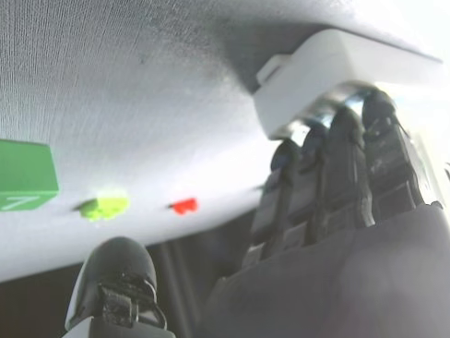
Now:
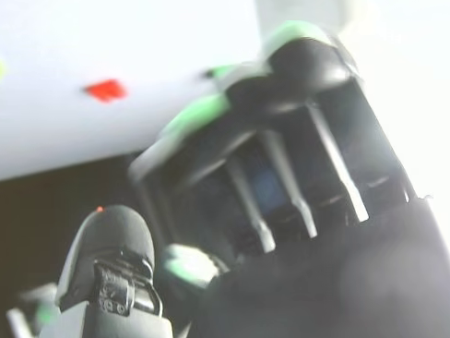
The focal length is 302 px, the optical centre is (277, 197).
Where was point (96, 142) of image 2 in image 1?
[145, 237]
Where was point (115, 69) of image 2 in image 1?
[200, 192]
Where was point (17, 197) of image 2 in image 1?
[62, 286]
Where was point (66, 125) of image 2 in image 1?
[136, 228]
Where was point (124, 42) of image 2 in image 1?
[218, 177]
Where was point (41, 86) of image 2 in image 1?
[142, 206]
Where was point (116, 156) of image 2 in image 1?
[152, 245]
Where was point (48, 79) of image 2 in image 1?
[150, 202]
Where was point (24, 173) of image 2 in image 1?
[73, 263]
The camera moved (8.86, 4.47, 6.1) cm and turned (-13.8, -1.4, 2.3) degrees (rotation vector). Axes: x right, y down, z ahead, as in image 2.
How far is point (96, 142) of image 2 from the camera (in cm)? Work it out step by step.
Match in image 1: (145, 237)
Lens distortion: small
Without the rotation = (145, 237) rotated by (13.8, 1.4, -2.3) degrees = (155, 169)
Disparity in x = 155 - 96 = 59 px
Pixels from centre = 155 - 277 = -122 px
Depth = (focal length × move right - pixels from centre × move ahead) / disparity = (302 × 8.86 - (-122) × 6.1) / 59 = (2675.72 - (-744.2)) / 59 = 3419.92 / 59 = 58.0 cm
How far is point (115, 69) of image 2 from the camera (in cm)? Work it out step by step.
Match in image 1: (200, 192)
Lens distortion: small
Without the rotation = (200, 192) rotated by (13.8, 1.4, -2.3) degrees = (204, 121)
Disparity in x = 204 - 115 = 89 px
Pixels from centre = 204 - 277 = -73 px
Depth = (focal length × move right - pixels from centre × move ahead) / disparity = (302 × 8.86 - (-73) × 6.1) / 89 = (2675.72 - (-445.3)) / 89 = 3121.02 / 89 = 35.1 cm
